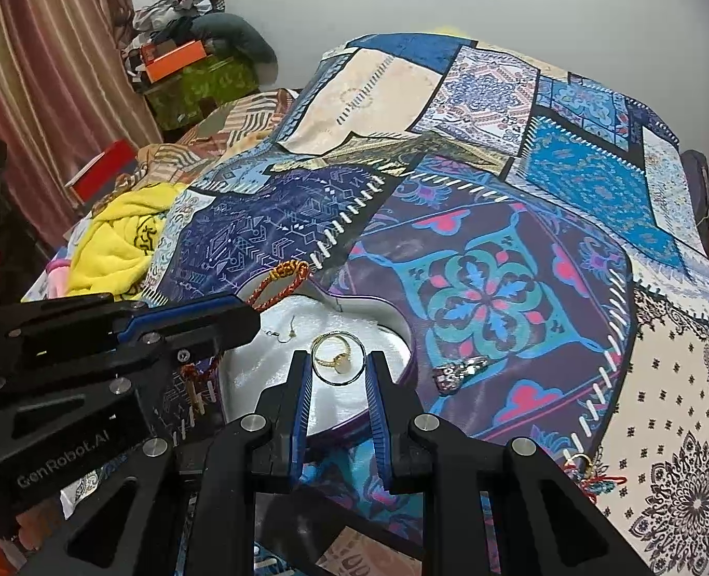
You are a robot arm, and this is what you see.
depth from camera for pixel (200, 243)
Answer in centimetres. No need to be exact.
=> approximately 26 centimetres
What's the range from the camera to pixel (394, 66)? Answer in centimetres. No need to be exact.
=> approximately 48 centimetres
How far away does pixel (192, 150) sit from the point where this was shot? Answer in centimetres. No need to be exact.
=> approximately 78 centimetres
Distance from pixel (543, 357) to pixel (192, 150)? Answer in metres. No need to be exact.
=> approximately 0.96 metres
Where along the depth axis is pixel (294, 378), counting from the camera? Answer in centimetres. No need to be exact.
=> approximately 10 centimetres
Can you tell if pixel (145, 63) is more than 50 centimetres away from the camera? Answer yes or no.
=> yes
